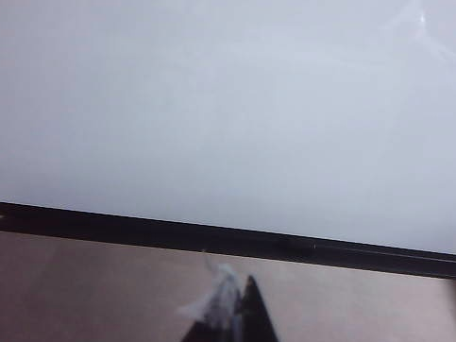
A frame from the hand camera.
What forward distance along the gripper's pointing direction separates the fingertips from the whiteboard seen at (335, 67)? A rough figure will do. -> about 13 inches
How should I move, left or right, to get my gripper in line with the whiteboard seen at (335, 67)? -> right
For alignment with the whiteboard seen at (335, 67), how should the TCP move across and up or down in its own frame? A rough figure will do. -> 2 inches to the right / 3 inches down
